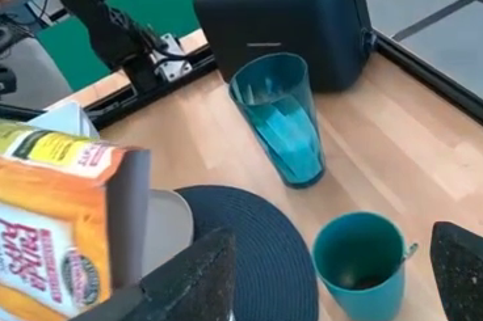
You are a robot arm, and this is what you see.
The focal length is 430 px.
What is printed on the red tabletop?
The tabletop isn't red; it is light wood with no visible print.

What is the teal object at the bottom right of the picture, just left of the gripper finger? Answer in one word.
Cup

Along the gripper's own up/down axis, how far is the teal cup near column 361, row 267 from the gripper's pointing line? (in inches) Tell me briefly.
Should be 7.1 inches down.

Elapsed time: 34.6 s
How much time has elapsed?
34.6 seconds have elapsed.

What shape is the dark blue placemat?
Round

